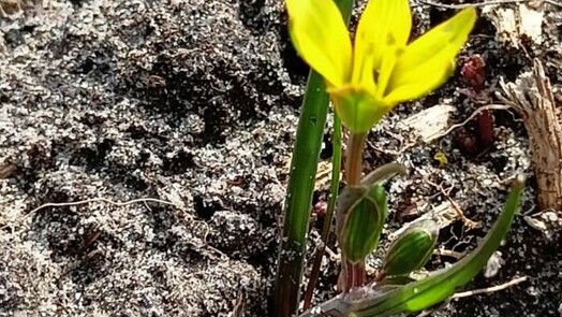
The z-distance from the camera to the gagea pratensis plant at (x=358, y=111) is 7 inches.
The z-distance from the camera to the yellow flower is 7 inches.
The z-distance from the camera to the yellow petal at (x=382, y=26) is 7 inches.
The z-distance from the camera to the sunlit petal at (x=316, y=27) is 7 inches.
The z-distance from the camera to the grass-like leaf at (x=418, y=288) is 7 inches.
